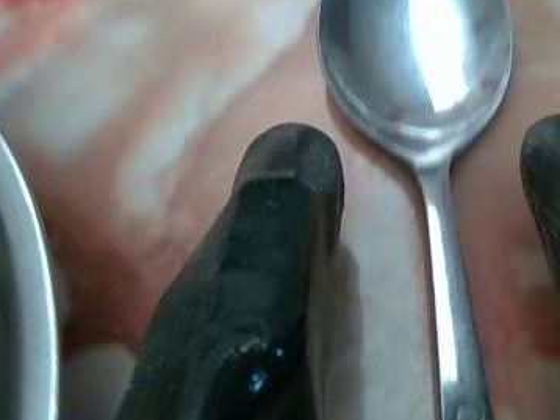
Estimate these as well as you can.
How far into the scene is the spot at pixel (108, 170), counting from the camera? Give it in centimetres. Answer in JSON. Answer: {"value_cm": 14.0}
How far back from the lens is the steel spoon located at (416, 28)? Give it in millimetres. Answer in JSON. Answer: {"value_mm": 122}
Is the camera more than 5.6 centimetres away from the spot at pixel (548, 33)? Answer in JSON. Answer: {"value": true}
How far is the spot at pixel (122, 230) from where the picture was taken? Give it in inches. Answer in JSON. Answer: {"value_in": 5.2}
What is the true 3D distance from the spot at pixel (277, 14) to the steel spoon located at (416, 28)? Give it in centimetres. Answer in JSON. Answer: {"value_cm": 4.5}
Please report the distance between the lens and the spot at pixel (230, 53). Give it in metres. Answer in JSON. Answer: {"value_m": 0.151}
